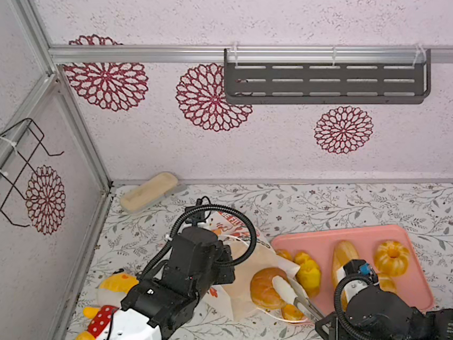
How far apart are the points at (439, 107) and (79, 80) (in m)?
0.96
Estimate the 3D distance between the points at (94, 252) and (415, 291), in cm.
85.6
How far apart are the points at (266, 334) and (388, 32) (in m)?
0.76
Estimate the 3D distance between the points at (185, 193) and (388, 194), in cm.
62.1
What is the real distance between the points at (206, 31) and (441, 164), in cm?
80.5
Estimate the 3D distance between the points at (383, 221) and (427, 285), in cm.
23.2
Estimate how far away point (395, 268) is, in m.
1.01
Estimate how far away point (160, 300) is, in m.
0.55
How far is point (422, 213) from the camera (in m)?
1.17
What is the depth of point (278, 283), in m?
0.81
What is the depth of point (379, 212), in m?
1.17
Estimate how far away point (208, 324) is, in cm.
94.6
